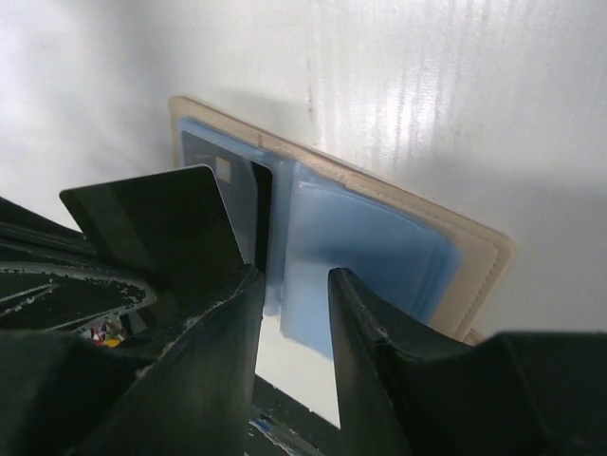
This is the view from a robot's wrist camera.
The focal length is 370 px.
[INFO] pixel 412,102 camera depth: 11.3 centimeters
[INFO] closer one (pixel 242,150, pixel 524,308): pixel 524,308
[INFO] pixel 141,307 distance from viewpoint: 15.5 centimeters
